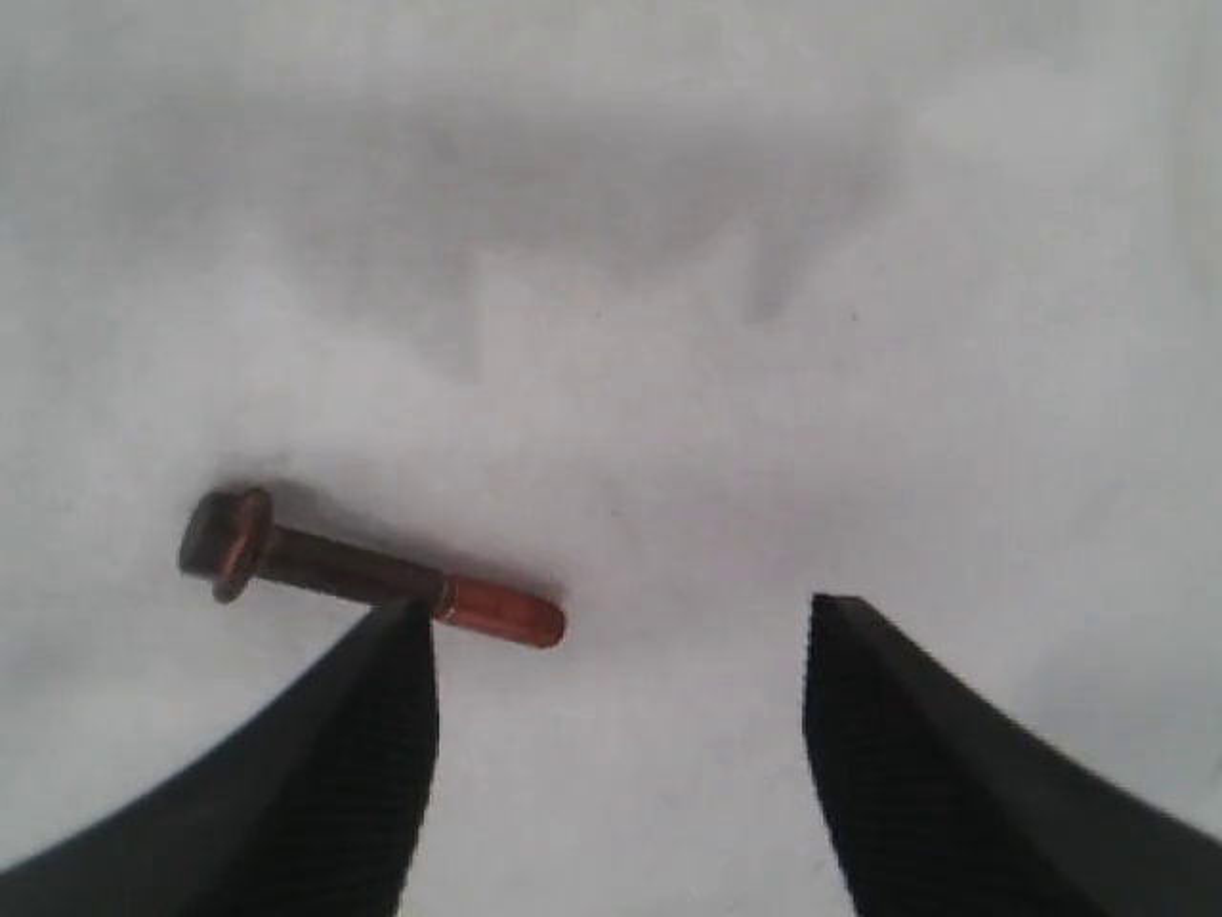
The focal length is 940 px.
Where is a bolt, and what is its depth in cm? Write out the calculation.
Position in the image: (363, 570)
Opposite edges: (183, 534), (514, 584)
Size in pixels = √((514 − 183)² + (584 − 534)²) = 335 px
Actual size ≈ 6.2 cm
Depth = focal length × actual size / size in pixels = 940 × 6.2 / 335 = 17.4 cm
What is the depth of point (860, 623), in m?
0.11
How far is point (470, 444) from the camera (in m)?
0.17
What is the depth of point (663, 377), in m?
0.18
